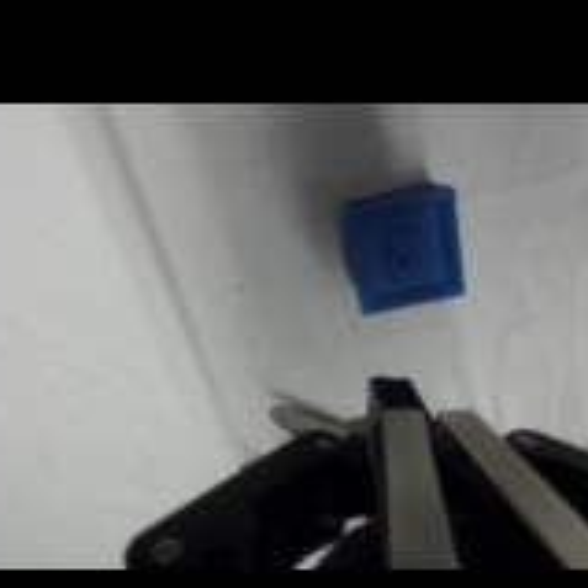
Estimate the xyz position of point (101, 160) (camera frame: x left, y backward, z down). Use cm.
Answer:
(11.3, -27.7, -7.8)

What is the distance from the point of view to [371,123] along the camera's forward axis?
264 mm

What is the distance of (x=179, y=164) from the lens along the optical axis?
0.275 metres

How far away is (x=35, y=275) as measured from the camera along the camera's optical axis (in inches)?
11.70

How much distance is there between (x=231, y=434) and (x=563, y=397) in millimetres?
235

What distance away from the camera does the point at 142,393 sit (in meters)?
0.315

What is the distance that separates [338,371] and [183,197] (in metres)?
0.149

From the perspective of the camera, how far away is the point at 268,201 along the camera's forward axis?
27.7 centimetres

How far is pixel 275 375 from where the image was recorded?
1.002ft

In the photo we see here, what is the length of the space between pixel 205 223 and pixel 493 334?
0.198m

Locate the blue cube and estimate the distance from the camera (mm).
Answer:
[404,249], 232 mm

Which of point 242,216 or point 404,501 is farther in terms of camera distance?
point 242,216

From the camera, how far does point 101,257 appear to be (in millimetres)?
292

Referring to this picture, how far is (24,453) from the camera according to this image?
332mm

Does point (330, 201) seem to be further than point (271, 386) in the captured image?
No

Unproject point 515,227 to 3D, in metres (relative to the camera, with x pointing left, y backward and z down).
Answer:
(-0.134, -0.273, -0.040)

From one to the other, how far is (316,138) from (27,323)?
225 mm
